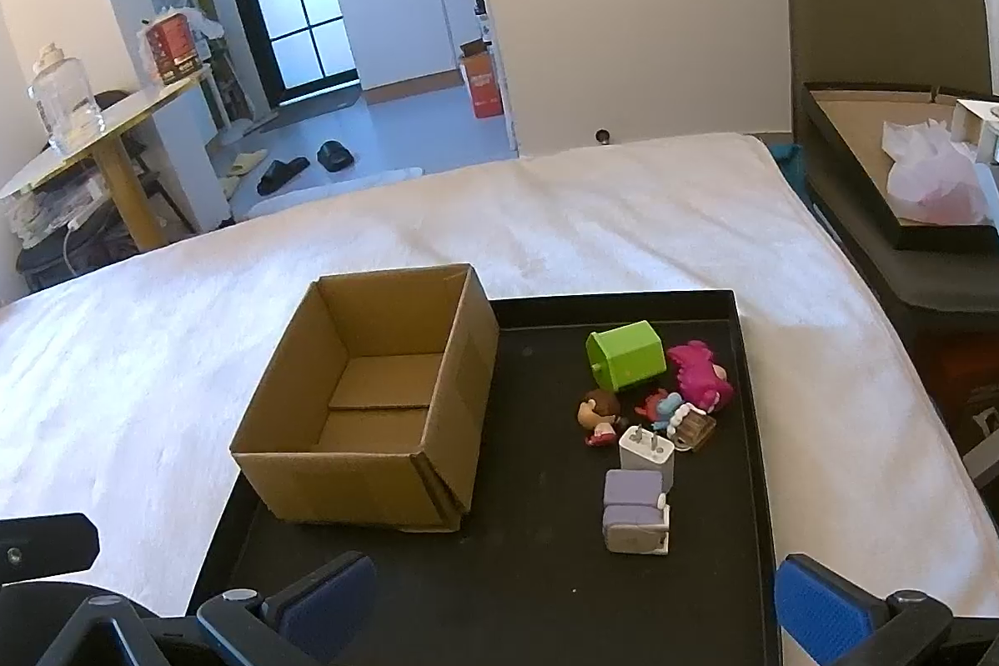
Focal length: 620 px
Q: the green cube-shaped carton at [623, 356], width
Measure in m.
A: Probably around 0.059 m.
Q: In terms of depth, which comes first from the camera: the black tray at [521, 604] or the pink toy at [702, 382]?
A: The black tray is closer.
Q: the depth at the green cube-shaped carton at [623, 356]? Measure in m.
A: Depth: 0.478 m.
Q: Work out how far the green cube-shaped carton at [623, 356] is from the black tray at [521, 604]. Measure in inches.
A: It comes to 8.0 in.
